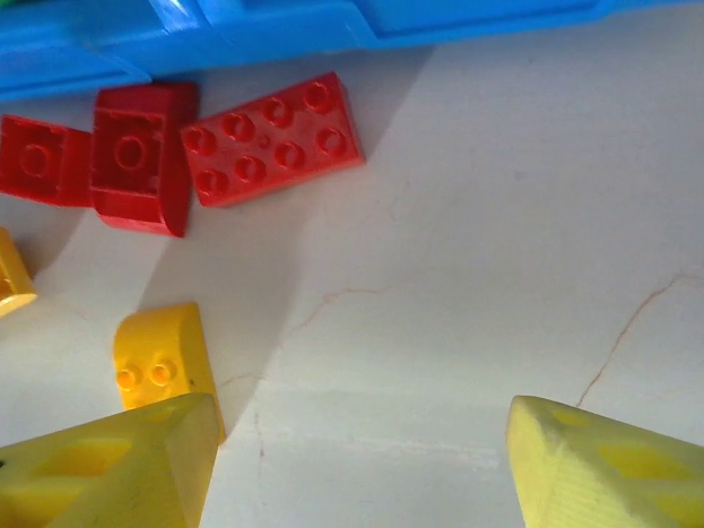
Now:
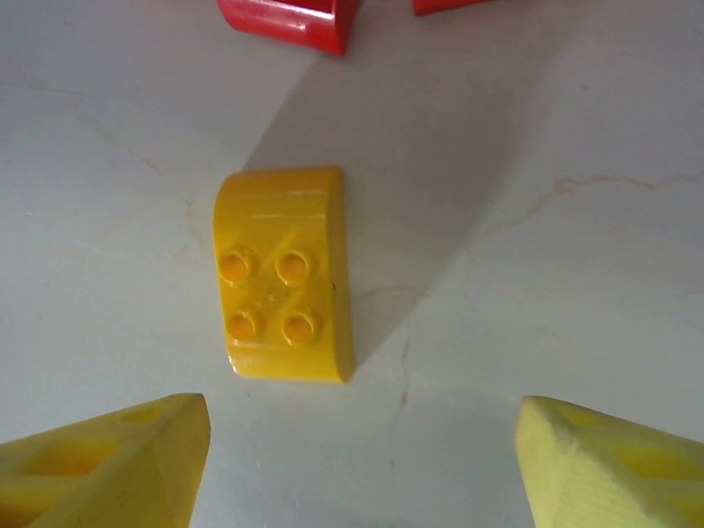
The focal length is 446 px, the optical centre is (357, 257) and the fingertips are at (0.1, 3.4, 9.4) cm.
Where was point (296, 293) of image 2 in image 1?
[167, 390]
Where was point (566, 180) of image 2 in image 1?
[329, 294]
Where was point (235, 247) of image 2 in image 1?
[126, 365]
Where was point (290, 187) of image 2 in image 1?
[159, 320]
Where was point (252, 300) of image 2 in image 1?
[141, 398]
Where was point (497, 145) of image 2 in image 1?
[284, 279]
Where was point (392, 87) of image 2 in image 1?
[217, 251]
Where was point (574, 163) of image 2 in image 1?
[330, 284]
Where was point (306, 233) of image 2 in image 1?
[168, 350]
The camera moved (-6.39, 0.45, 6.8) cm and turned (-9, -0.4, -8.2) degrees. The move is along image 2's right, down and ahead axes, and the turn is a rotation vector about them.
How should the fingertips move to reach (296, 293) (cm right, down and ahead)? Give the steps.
Same point in image 1: (167, 390)
Lens distortion: small
Without the rotation = (167, 390) rotated by (9, 0.4, 8.2) degrees = (164, 290)
Parallax in x = 164 - 296 = -132 px
Pixels from centre = 164 - 357 = -193 px
Depth = (focal length * move right - pixels from centre * move ahead) / parallax = (446 * (-6.39) - (-193) * 6.8) / (-132) = (-2849.94 - (-1312.4)) / (-132) = -1537.54 / (-132) = 11.6 cm
Right of the camera = (x - centre x) * depth / focal length = (296 - 357) * 11.6 / 446 = -1.6 cm
Down from the camera = (y - centre y) * depth / focal length = (293 - 257) * 11.6 / 446 = 0.9 cm
Offset = (right, down, depth) - fingertips = (-1.6, 0.9, 11.6) - (0.1, 3.4, 9.4) = (-1.7, -2.5, 2.2) cm
Between the fingers? no
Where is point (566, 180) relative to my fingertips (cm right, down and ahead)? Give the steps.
Same point in image 1: (329, 294)
Lens distortion: small
Without the rotation = (329, 294) rotated by (9, 0.4, 8.2) degrees = (332, 220)
Parallax in x = 332 - 566 = -234 px
Pixels from centre = 332 - 357 = -25 px
Depth = (focal length * move right - pixels from centre * move ahead) / parallax = (446 * (-6.39) - (-25) * 6.8) / (-234) = (-2849.94 - (-170)) / (-234) = -2679.94 / (-234) = 11.5 cm
Right of the camera = (x - centre x) * depth / focal length = (566 - 357) * 11.5 / 446 = 5.4 cm
Down from the camera = (y - centre y) * depth / focal length = (180 - 257) * 11.5 / 446 = -2.0 cm
Offset = (right, down, depth) - fingertips = (5.4, -2.0, 11.5) - (0.1, 3.4, 9.4) = (5.3, -5.4, 2.1) cm
Between the fingers? no
